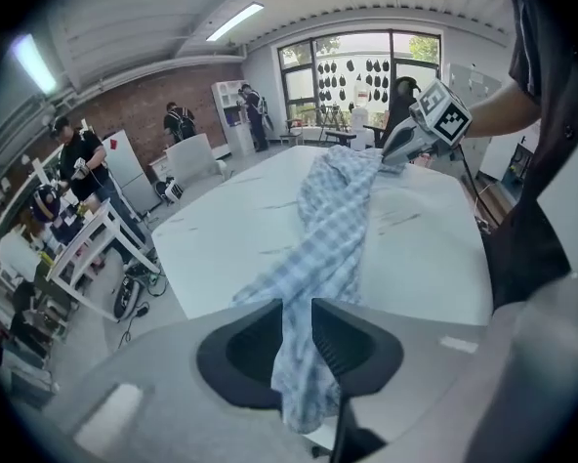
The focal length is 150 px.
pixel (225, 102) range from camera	106 inches
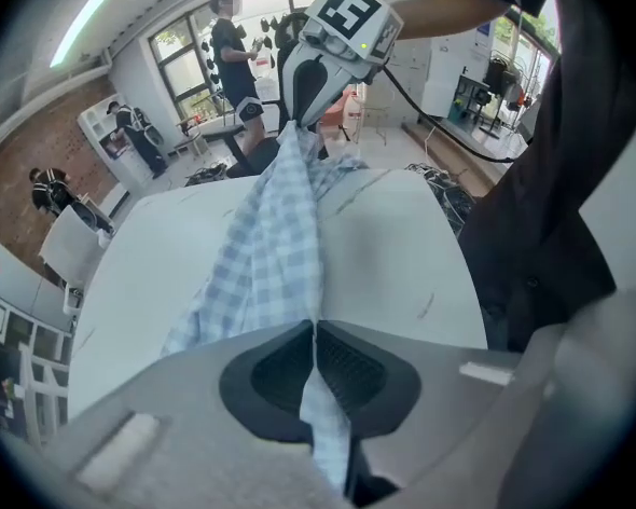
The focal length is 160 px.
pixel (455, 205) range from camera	40 inches
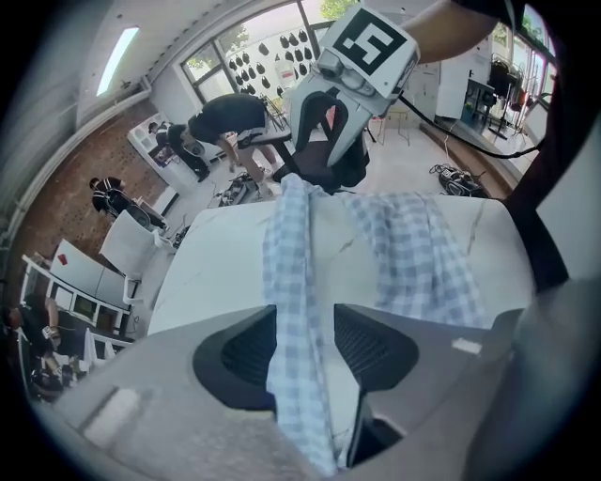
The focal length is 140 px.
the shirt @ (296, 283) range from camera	7 inches
